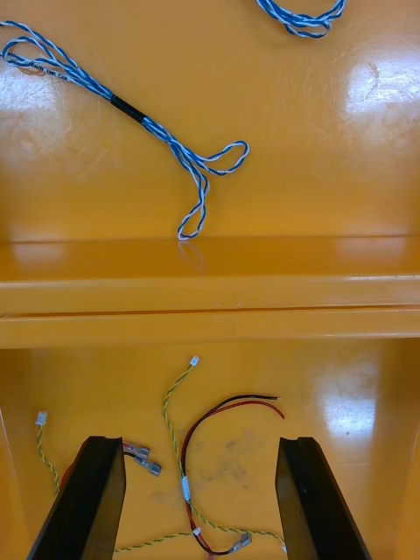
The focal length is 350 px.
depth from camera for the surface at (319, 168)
0.194 metres
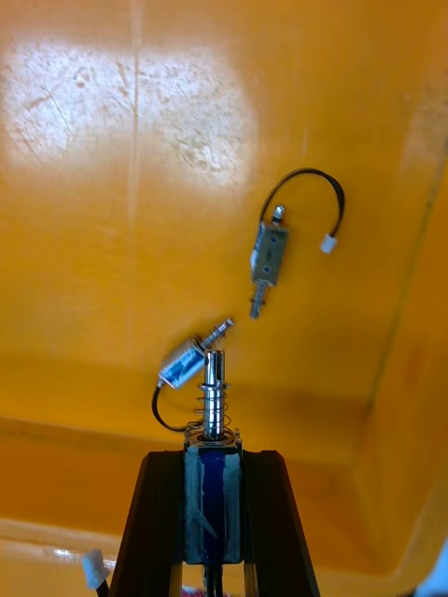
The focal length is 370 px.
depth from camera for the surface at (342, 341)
0.210 metres
